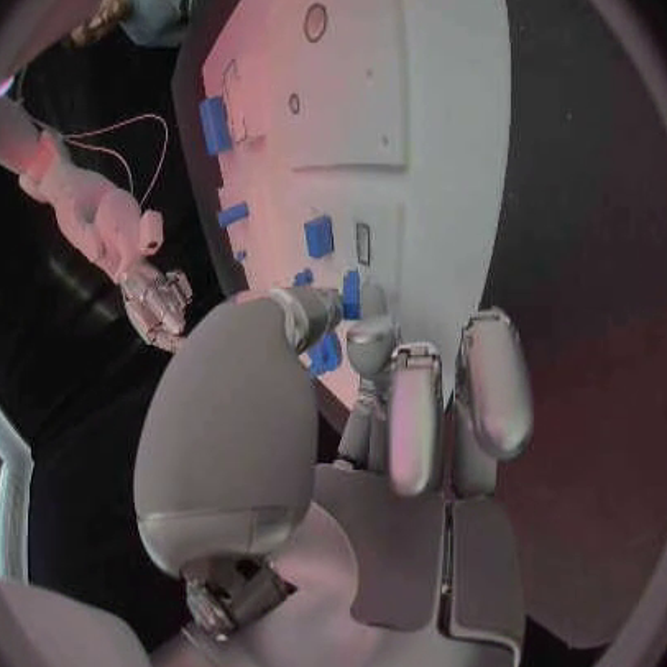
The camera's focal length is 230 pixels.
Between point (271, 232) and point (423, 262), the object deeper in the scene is point (271, 232).
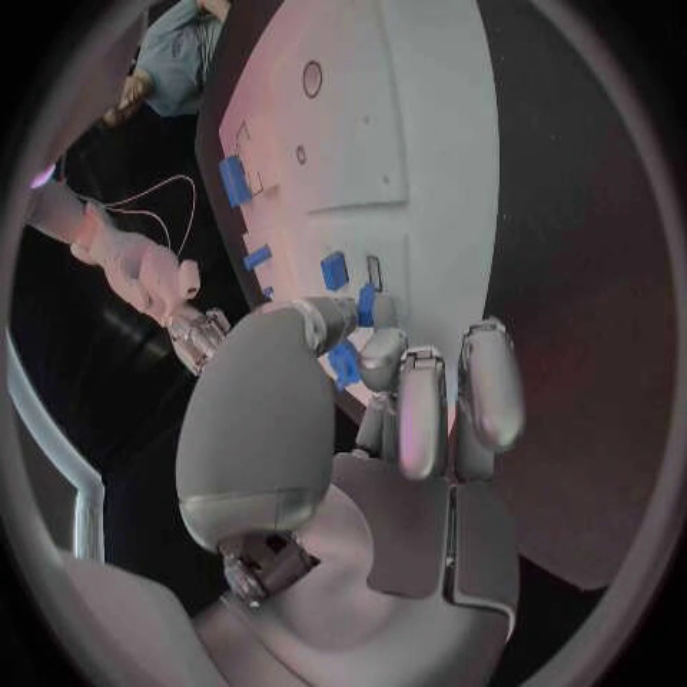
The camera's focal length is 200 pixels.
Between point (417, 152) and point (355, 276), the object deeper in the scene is point (355, 276).
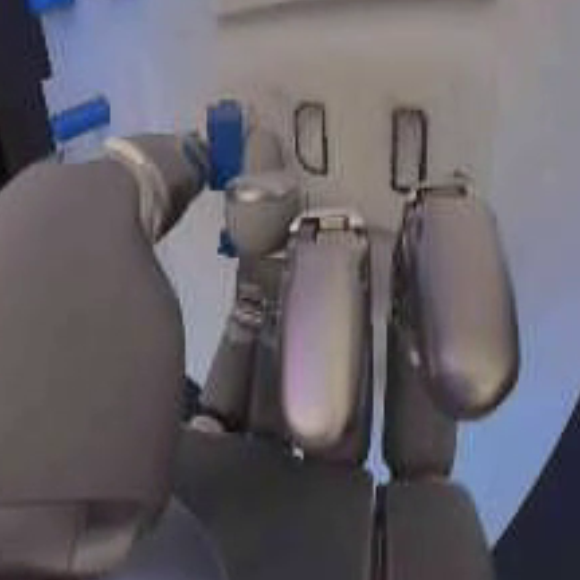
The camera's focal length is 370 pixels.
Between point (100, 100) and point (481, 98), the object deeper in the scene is point (100, 100).
